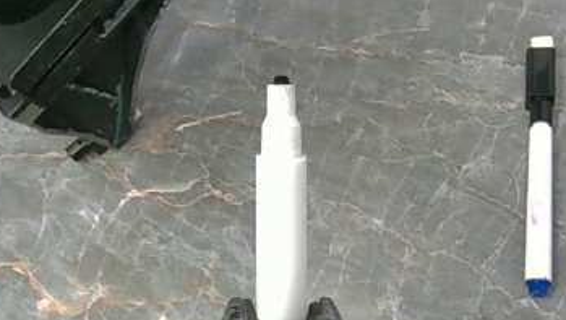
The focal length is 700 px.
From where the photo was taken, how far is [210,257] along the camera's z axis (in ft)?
1.01

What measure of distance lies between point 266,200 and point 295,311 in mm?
20

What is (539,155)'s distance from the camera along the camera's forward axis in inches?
11.08

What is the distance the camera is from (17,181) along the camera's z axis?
357 mm

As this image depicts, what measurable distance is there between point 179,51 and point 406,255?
6.45 inches

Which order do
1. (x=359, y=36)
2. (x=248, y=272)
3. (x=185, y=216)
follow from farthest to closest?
(x=359, y=36), (x=185, y=216), (x=248, y=272)

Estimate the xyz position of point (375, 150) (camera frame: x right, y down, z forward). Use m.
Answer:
(0.041, -0.004, 0.311)

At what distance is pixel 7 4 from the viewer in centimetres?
24.6

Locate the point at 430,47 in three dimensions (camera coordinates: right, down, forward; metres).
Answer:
(0.068, -0.051, 0.328)

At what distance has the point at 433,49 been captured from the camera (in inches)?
12.89

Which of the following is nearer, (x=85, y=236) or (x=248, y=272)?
(x=248, y=272)

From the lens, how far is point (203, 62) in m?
0.36

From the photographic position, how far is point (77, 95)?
305mm

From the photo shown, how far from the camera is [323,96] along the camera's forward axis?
0.33 meters

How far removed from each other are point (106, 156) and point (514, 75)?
7.72 inches

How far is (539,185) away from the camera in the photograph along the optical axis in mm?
275

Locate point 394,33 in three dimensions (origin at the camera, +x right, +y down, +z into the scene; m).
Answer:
(0.053, -0.059, 0.338)

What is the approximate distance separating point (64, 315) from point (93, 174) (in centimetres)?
7.1

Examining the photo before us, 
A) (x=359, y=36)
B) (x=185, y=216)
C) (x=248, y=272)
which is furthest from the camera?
(x=359, y=36)

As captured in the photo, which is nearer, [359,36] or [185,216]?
[185,216]

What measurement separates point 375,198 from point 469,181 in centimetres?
4.0
